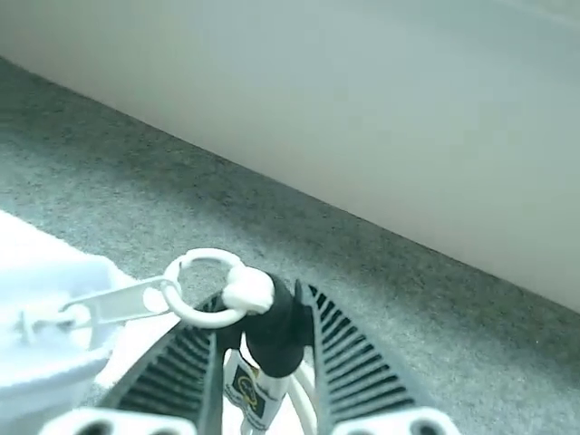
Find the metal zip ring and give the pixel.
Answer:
(204, 288)

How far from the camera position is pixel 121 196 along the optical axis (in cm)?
37.1

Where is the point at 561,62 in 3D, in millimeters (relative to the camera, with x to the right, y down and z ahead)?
(197, -118, 310)

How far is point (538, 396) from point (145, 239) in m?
0.34

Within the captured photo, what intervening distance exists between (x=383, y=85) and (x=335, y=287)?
18.3cm

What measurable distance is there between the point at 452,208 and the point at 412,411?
36.9cm

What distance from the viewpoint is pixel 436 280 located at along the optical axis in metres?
0.38

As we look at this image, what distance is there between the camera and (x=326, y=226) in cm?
39.9

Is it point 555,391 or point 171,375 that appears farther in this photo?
point 555,391

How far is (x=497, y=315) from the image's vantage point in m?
0.36

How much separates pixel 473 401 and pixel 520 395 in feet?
0.14

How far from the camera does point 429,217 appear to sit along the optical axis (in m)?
0.43

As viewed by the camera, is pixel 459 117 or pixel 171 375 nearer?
pixel 171 375

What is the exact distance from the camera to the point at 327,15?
341 millimetres

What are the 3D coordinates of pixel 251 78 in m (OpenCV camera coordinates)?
(-0.048, -0.136, 0.399)

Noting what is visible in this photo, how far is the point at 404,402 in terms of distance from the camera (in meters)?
0.08

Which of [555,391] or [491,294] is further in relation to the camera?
[491,294]

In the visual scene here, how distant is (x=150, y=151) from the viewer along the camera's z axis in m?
0.42

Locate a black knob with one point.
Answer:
[272, 333]
